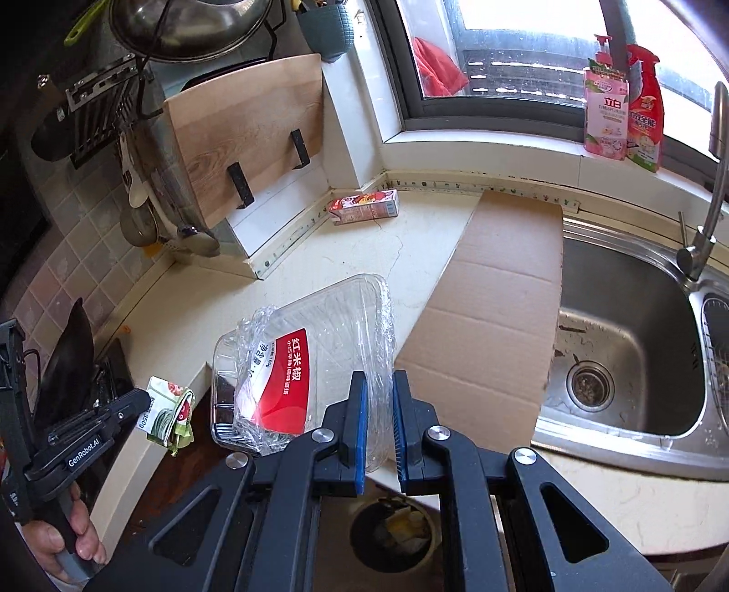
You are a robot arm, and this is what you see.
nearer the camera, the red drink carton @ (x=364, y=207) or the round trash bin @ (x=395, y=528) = red drink carton
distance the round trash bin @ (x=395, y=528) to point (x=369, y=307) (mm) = 892
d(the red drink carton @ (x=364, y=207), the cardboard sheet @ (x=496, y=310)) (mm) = 346
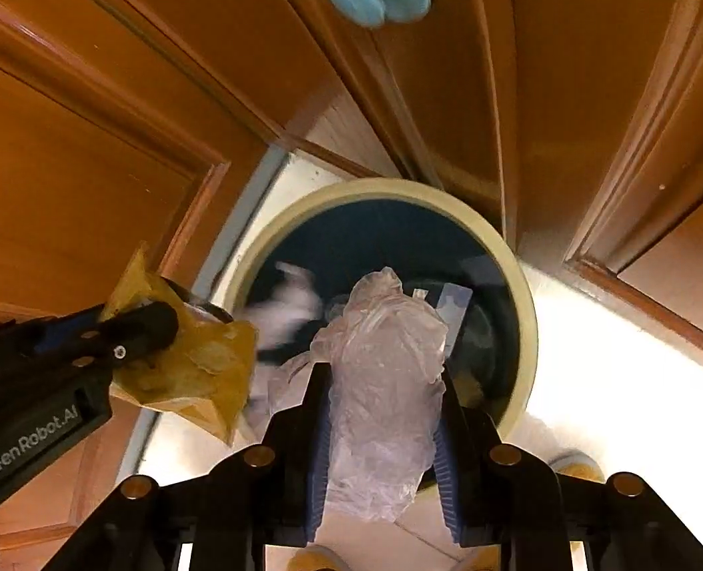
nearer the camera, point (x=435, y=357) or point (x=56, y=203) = point (x=435, y=357)
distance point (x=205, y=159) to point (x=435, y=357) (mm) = 473
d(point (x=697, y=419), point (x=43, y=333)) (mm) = 539
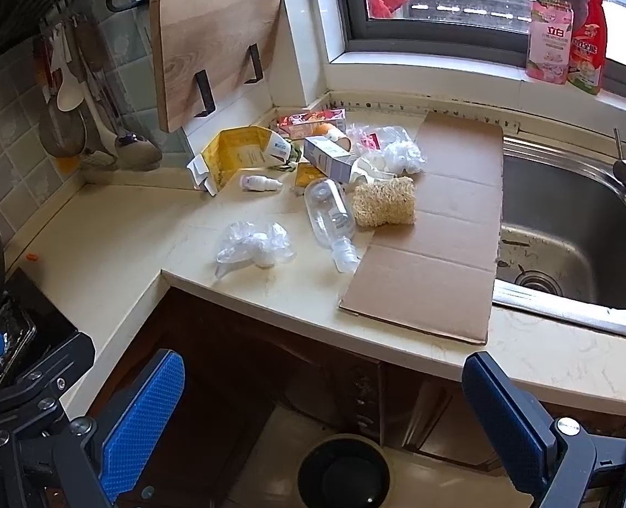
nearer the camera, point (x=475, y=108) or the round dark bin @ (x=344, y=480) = point (x=475, y=108)
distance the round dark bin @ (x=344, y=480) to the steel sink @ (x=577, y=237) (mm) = 907
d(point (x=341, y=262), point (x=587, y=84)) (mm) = 703
